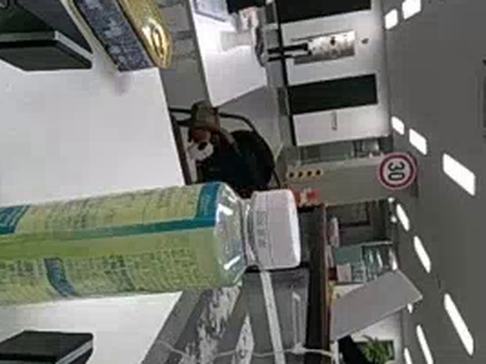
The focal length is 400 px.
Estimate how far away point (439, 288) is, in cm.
619.8
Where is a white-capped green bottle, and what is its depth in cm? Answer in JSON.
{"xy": [86, 246], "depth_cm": 18.6}
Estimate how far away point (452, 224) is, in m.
5.414
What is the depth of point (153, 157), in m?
0.467
